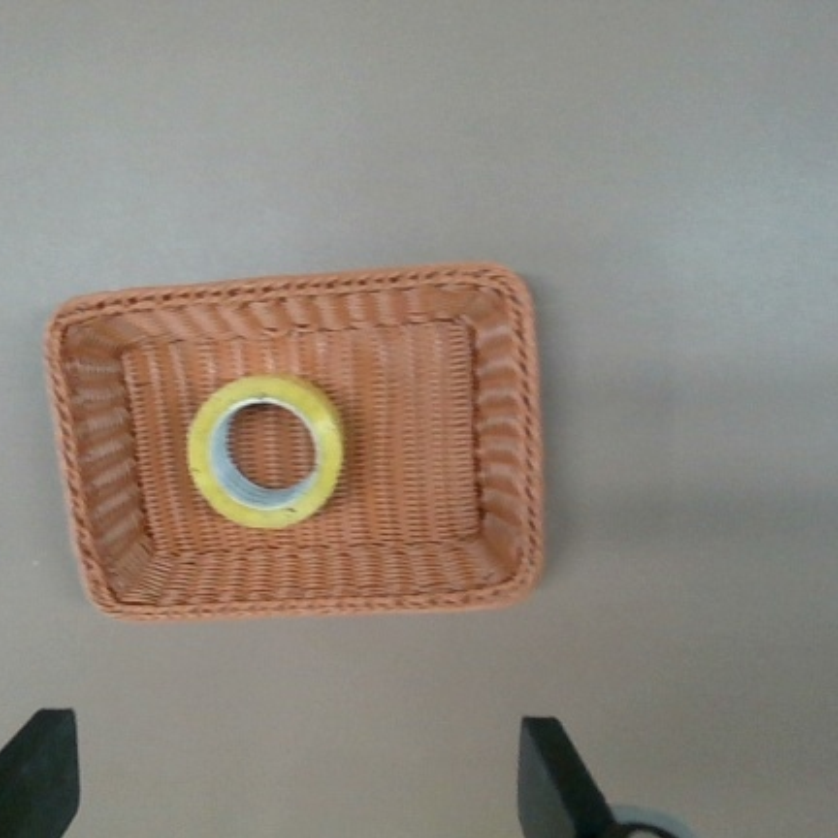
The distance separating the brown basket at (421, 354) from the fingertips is 17 inches.
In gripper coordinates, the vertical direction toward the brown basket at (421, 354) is up.
